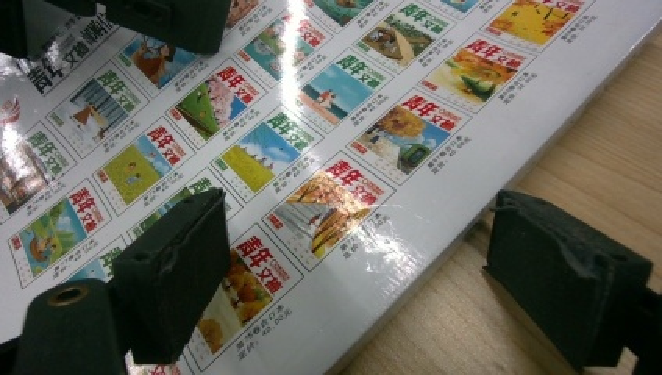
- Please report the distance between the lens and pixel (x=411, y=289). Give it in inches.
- Approx. 3.4 inches
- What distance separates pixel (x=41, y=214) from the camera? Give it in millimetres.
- Approx. 115 millimetres
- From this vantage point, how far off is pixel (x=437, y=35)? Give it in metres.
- Approx. 0.129 metres
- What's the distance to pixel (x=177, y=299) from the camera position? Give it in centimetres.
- Approx. 6.5 centimetres
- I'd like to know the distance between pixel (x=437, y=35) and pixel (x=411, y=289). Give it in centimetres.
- Approx. 9.6 centimetres
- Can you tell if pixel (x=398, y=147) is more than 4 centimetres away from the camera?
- Yes
